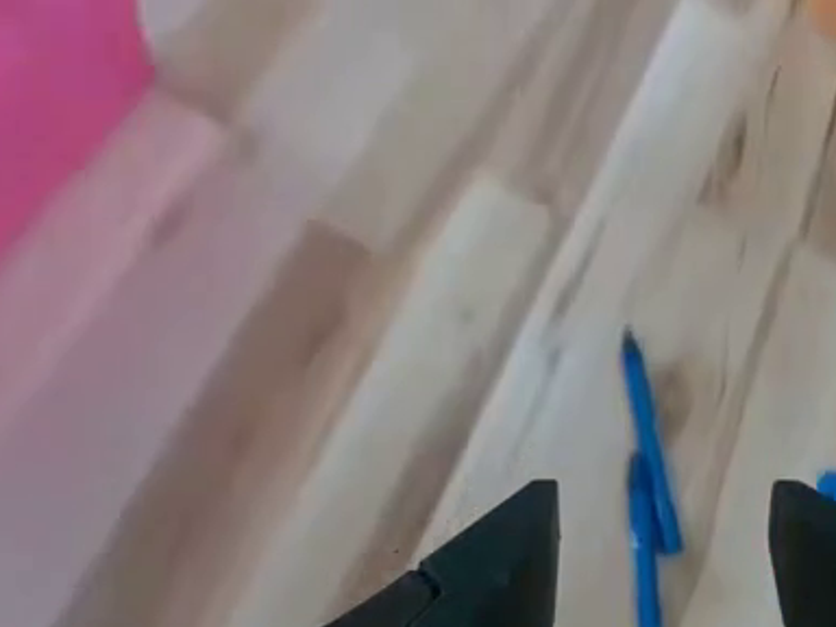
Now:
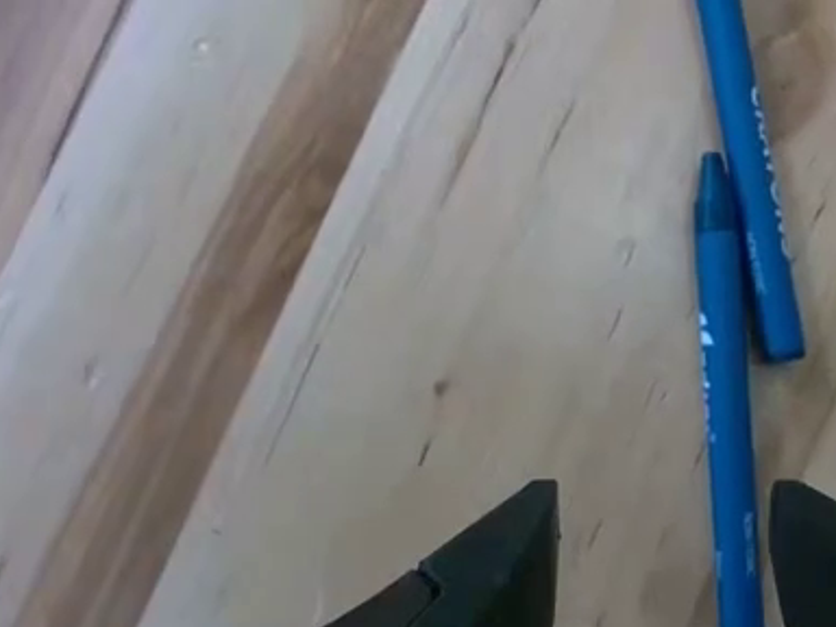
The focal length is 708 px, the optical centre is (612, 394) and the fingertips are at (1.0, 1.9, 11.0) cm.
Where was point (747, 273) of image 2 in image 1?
[654, 511]
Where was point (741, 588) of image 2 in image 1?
out of view
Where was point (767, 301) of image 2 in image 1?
[664, 524]
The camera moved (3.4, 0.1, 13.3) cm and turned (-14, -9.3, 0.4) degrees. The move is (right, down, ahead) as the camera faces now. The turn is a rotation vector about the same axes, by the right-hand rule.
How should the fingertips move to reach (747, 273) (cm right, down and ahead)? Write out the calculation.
Same point in image 1: (654, 511)
Lens distortion: small
Corrected for the turn = (654, 511) rotated by (14, 9.3, -0.4) degrees = (771, 336)
Parallax in y = 336 − 273 = 63 px
Pixels from centre = 336 − 394 = -58 px
Depth = (focal length × move down − pixels from centre × move ahead) ÷ parallax = (708 × 0.1 − (-58) × 13.3) ÷ 63 = (70.8 − (-771.4)) ÷ 63 = 842.2 ÷ 63 = 13.4 cm
Right of the camera = (x − centre x) × depth ÷ focal length = (747 − 612) × 13.4 ÷ 708 = 2.6 cm
Down from the camera = (y − centre y) × depth ÷ focal length = (273 − 394) × 13.4 ÷ 708 = -2.3 cm
Offset = (right, down, depth) − fingertips = (2.6, -2.3, 13.4) − (1.0, 1.9, 11.0) = (1.6, -4.2, 2.4) cm
Between the fingers? no
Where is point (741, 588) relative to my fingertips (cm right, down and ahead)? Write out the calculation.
Same point in image 1: out of view, so can't triangulate
Depth by eye ≈ 12.5 cm
Right of the camera = (x − centre x) × depth ÷ focal length = (741 − 612) × 12.5 ÷ 708 = 2.3 cm
Down from the camera = (y − centre y) × depth ÷ focal length = (588 − 394) × 12.5 ÷ 708 = 3.4 cm
Offset = (right, down, depth) − fingertips = (2.3, 3.4, 12.5) − (1.0, 1.9, 11.0) = (1.3, 1.5, 1.5) cm
Between the fingers? no
